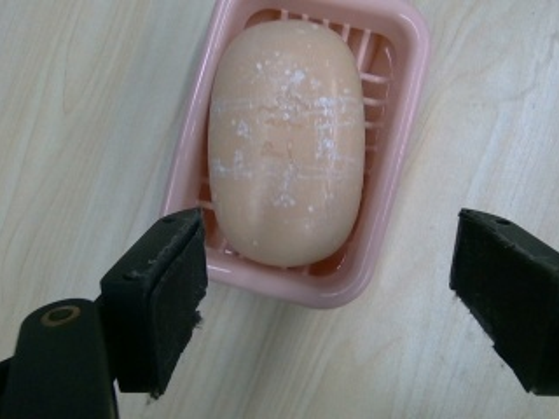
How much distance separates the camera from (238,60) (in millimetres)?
135

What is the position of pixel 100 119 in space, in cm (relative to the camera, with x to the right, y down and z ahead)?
(-8.4, -4.3, 18.3)

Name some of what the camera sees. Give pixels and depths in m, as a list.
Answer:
- pink soap dish (402, 131): 0.139 m

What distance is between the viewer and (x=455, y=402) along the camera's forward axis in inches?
6.57

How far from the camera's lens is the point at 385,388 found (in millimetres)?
170

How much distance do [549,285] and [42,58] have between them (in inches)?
8.63

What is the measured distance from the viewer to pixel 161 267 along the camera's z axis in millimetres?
74

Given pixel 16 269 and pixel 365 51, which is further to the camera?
pixel 16 269

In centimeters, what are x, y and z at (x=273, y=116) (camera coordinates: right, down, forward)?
(-0.2, -3.2, 13.1)

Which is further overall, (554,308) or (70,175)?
(70,175)

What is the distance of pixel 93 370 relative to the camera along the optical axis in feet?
0.179

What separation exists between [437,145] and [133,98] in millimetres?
142

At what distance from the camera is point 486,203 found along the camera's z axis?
0.166 m

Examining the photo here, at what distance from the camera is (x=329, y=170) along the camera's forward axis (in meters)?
0.130

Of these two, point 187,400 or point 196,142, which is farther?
point 187,400

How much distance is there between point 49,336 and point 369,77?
0.471ft

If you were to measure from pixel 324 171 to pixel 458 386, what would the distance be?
0.393 ft

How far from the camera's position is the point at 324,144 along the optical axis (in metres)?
0.130
